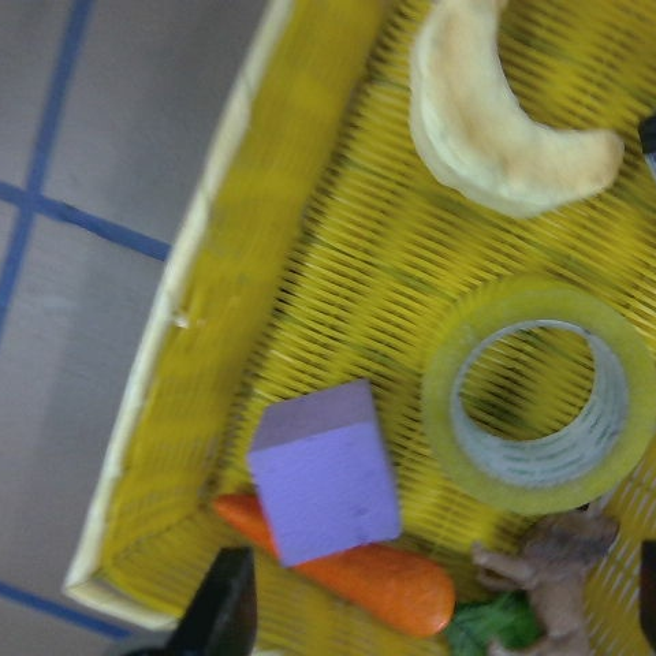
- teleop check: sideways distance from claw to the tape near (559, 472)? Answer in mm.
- 68 millimeters to the right
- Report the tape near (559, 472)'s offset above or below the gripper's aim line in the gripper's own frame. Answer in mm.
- 30 millimeters down
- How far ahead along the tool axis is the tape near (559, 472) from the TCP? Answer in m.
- about 0.150 meters
